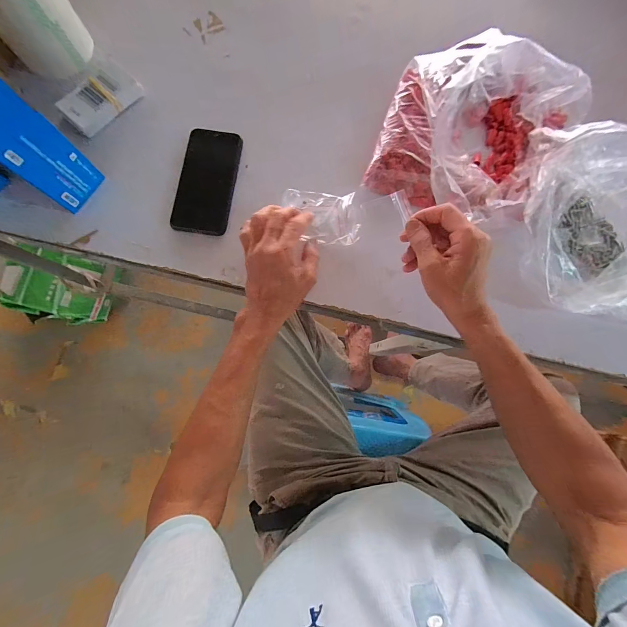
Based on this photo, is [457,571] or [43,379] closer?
[457,571]

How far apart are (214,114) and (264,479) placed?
0.57 meters

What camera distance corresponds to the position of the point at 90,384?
1.18 metres

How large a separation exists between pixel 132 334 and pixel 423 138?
3.908 feet

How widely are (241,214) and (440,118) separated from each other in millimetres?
278

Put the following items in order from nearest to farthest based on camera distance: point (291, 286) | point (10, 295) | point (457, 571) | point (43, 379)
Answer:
point (457, 571)
point (291, 286)
point (10, 295)
point (43, 379)

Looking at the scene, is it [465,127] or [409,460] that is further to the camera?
[409,460]

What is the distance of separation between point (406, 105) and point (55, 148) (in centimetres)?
46.6

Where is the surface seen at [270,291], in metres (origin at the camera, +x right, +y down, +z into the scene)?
(-0.052, -0.026, 0.368)

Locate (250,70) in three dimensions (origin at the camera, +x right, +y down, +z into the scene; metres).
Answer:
(-0.097, -0.374, 0.474)

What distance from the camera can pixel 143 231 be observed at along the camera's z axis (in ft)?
1.42

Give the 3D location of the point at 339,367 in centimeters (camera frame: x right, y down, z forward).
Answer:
(7.0, 14.4, 82.4)

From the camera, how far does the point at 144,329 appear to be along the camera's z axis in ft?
3.94

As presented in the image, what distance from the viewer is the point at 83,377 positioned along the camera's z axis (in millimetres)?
1173

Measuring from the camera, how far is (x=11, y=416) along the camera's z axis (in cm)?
113.6

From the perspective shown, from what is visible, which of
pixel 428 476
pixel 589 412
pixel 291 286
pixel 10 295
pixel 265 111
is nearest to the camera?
pixel 291 286

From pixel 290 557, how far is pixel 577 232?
55.7 centimetres

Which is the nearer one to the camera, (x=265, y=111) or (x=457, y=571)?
(x=457, y=571)

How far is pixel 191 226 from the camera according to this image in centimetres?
43.1

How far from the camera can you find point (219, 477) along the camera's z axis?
13.21 inches

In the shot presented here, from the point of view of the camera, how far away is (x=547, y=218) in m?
0.38

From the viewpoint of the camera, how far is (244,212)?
436mm

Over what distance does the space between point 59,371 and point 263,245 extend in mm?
1260
